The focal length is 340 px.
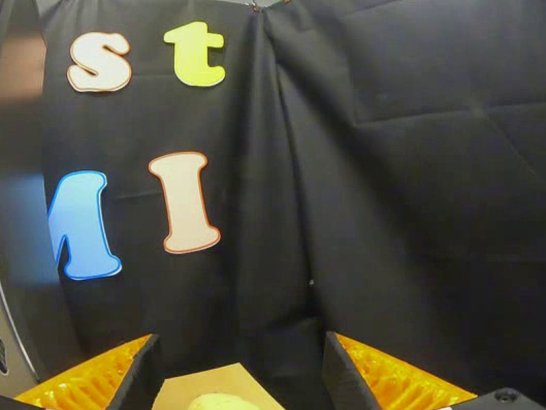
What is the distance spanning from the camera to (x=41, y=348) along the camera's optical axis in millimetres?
285

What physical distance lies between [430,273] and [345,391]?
0.67 meters

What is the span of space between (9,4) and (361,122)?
0.78 m

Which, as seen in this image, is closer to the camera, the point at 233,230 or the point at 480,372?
the point at 480,372

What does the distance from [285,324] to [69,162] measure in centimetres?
80.6

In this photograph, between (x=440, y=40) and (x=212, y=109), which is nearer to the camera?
(x=440, y=40)

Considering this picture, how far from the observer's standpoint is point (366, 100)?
772 mm

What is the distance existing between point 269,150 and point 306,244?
32.8 cm

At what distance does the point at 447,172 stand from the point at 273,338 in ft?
2.42

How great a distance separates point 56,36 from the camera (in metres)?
0.65

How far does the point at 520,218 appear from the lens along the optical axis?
54.1cm

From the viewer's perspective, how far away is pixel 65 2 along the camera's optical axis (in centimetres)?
66.1

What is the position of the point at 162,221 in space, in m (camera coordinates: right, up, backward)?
(-0.294, -0.051, -0.841)

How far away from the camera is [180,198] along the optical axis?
86.8 centimetres

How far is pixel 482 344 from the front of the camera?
0.58m

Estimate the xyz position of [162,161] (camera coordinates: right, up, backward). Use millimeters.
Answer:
(-298, 134, -850)

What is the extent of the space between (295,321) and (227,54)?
1000 mm

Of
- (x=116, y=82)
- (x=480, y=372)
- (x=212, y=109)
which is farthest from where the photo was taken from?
(x=212, y=109)

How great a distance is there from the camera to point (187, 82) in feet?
2.98

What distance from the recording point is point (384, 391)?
0.312ft

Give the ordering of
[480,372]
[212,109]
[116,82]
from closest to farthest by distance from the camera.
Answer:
1. [480,372]
2. [116,82]
3. [212,109]

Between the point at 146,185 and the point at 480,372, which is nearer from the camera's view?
the point at 480,372

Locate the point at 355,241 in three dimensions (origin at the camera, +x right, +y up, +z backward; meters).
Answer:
(0.209, -0.103, -0.807)
